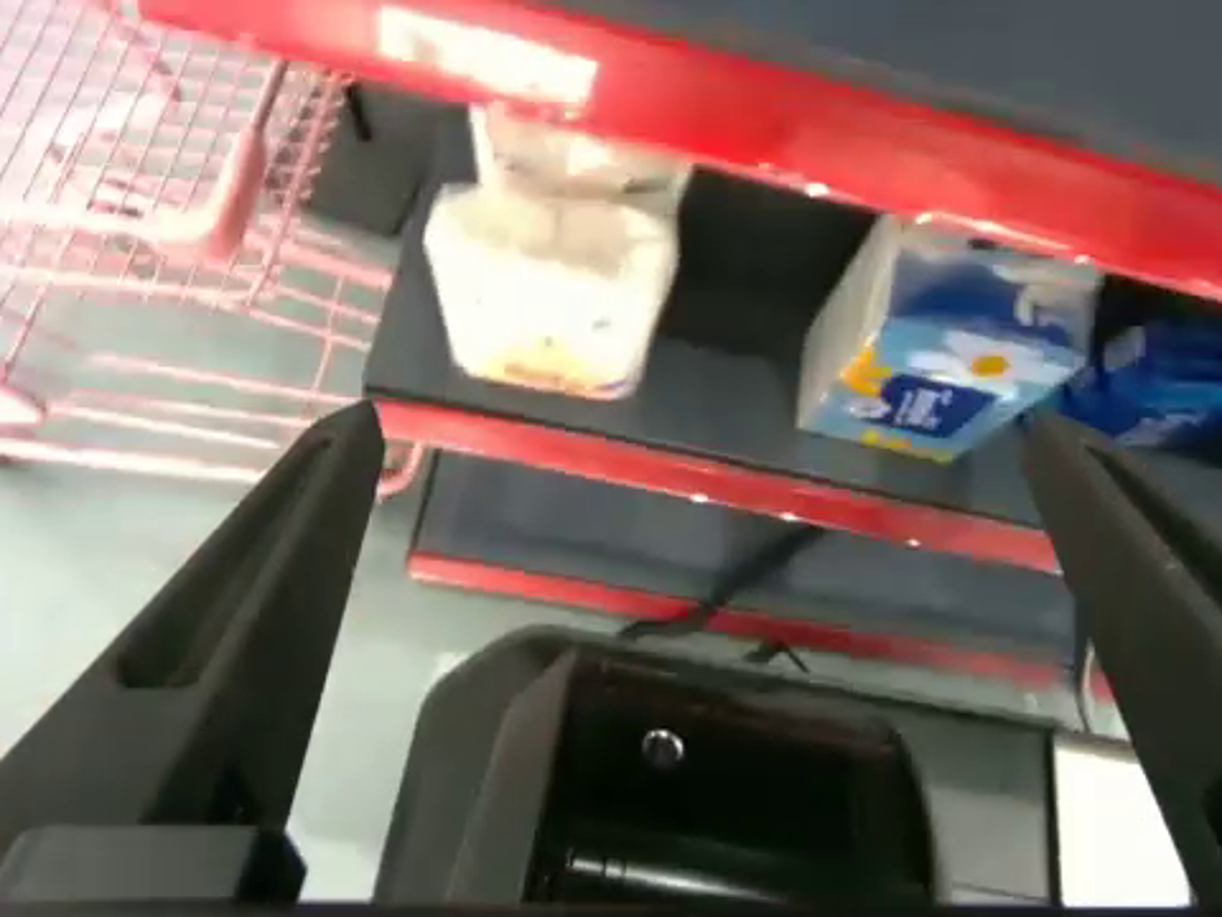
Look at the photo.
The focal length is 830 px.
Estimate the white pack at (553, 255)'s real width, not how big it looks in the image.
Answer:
About 15.8 centimetres
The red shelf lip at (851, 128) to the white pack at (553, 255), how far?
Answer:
About 29.1 centimetres
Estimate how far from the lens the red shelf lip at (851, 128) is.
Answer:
About 28.5 centimetres
